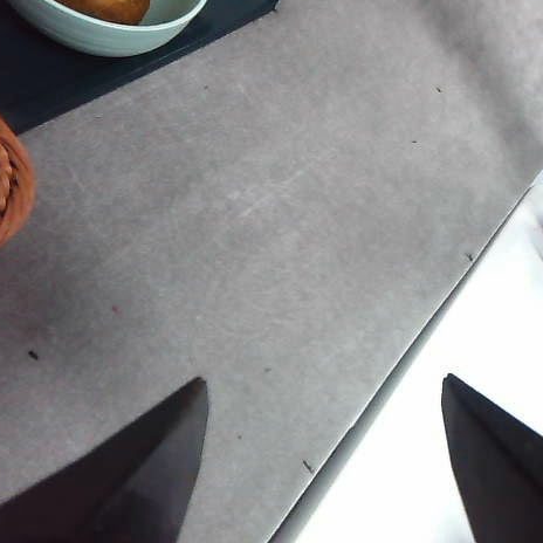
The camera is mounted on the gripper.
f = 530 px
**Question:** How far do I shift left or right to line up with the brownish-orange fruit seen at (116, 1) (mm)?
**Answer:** 116 millimetres left.

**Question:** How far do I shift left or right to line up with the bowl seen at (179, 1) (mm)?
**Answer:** 90 millimetres left.

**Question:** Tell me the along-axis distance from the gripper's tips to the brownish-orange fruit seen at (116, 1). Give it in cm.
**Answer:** 21.9 centimetres in the pointing direction.

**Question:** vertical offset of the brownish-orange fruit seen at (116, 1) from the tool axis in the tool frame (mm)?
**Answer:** Shift 103 millimetres up.

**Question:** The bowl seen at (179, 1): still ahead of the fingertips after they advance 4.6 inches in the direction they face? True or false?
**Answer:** true

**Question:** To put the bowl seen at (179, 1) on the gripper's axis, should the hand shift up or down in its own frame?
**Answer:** Move up.

